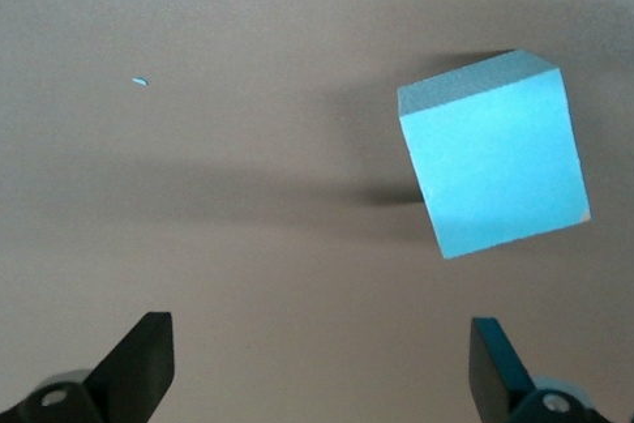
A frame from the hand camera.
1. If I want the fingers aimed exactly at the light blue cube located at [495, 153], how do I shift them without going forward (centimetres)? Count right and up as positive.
[6.2, 5.9]
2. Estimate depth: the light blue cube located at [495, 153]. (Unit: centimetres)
18.5
